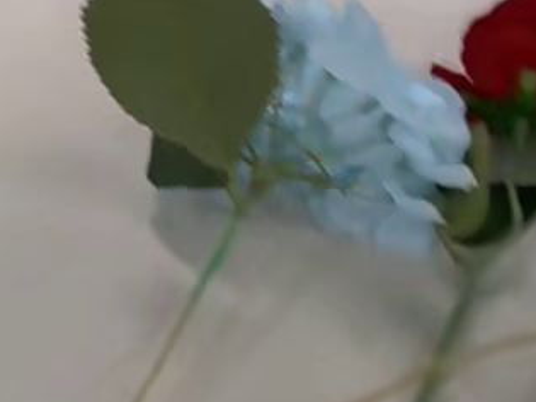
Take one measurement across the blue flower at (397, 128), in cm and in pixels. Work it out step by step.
Physical span ≈ 9.4 cm
Edge pixels: (268, 110), (468, 139)
Span in the image = √((468 - 268)² + (139 - 110)²) = 202 px
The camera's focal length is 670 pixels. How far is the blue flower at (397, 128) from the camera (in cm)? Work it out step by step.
Depth = focal length · physical span / span in the image = 670 · 9.4 / 202 = 31.2 cm
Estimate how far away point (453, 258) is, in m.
0.328
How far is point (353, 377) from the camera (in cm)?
30.5
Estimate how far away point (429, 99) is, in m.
0.294
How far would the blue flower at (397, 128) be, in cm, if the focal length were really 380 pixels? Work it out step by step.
Depth = focal length · physical span / span in the image = 380 · 9.4 / 202 = 17.7 cm
